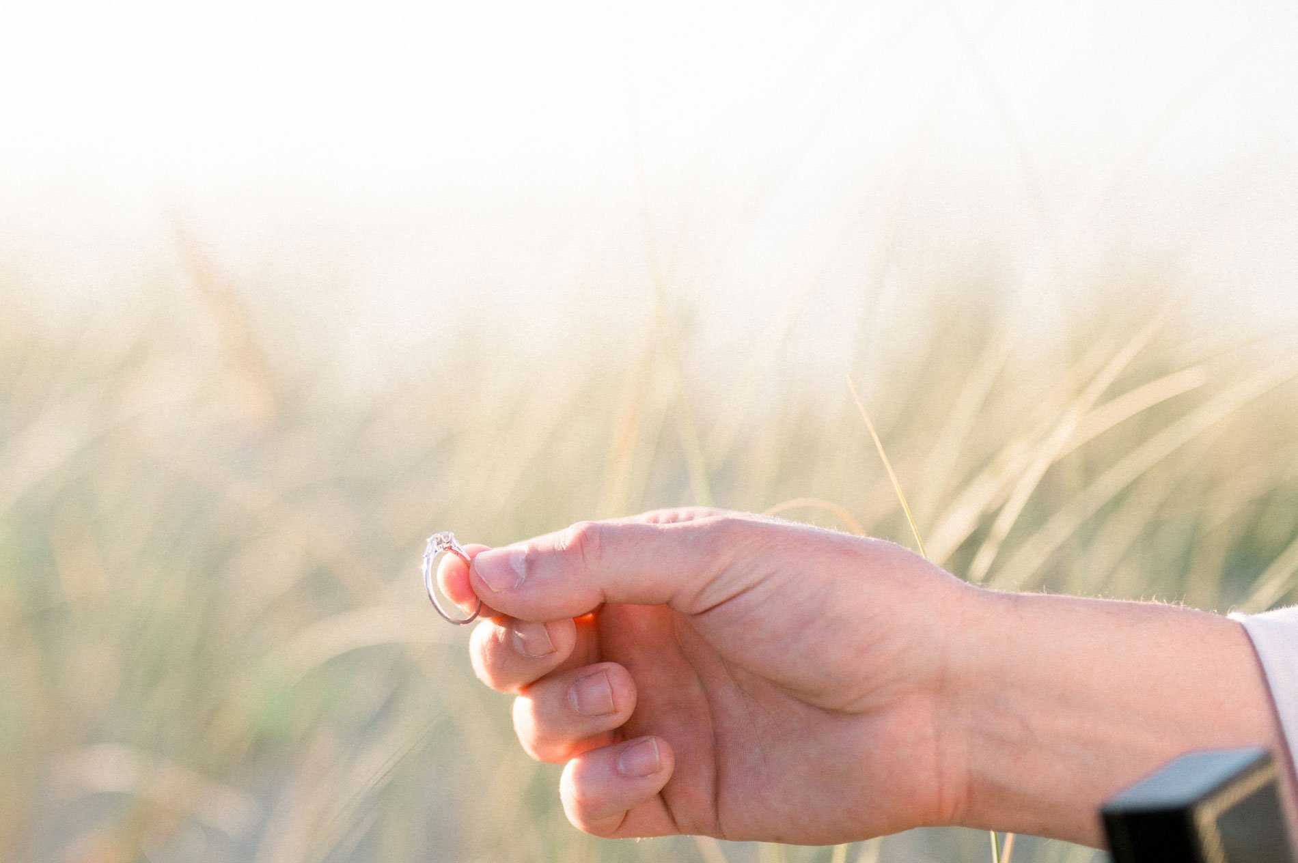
I'm curious how long the silver ring located at <428, 571> is.
a) 4.5 cm
b) 2.2 cm
c) 1.1 cm
=> b) 2.2 cm
Compute the depth of the silver ring located at <428, 571> in camera coordinates.
a) 19.6 cm
b) 40.1 cm
=> b) 40.1 cm
